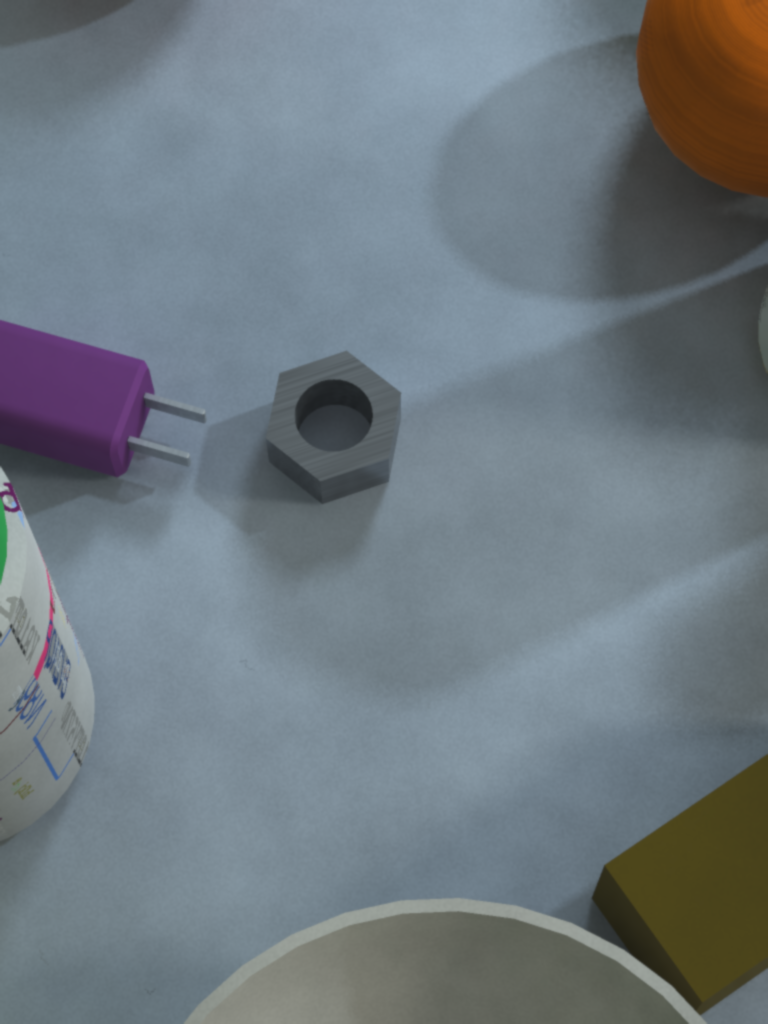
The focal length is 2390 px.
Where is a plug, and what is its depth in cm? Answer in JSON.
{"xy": [79, 402], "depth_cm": 60.8}
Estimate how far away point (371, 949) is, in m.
0.548
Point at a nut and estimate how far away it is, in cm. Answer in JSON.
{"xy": [326, 390], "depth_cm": 62.3}
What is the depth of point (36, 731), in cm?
54.0
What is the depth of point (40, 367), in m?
0.612
